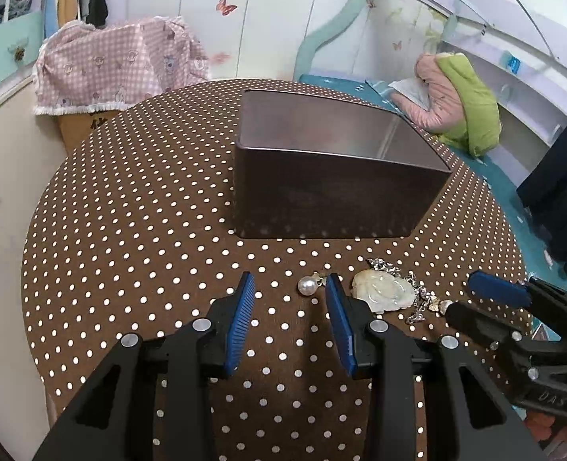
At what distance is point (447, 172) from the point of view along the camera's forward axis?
0.133m

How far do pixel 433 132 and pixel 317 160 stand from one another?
4.456 feet

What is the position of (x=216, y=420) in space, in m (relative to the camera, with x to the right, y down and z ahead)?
(-0.032, 0.092, 0.088)

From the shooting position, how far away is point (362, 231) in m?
0.170

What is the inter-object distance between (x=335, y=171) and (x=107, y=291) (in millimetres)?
154

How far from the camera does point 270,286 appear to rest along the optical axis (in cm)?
14.2

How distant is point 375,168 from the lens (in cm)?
12.6

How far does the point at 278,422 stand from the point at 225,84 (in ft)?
1.468

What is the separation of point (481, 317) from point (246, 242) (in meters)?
0.155

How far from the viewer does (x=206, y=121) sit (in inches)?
10.32

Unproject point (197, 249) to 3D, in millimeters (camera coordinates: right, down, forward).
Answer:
(-56, 12, 151)

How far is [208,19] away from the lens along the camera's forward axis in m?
0.976

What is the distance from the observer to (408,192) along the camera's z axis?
14.3cm

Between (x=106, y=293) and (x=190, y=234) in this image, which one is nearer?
(x=106, y=293)

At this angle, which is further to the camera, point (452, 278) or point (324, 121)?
point (324, 121)

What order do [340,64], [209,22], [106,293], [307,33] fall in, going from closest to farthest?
[106,293] → [209,22] → [307,33] → [340,64]

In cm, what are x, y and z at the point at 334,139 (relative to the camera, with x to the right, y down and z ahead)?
(4.6, -8.3, 20.9)

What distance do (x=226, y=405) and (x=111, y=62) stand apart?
968 millimetres

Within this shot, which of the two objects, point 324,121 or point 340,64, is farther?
point 340,64

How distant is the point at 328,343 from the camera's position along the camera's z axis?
4.85 inches

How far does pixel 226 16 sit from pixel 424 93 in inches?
49.94

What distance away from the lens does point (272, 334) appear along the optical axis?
123 mm

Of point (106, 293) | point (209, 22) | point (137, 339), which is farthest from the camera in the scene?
point (209, 22)
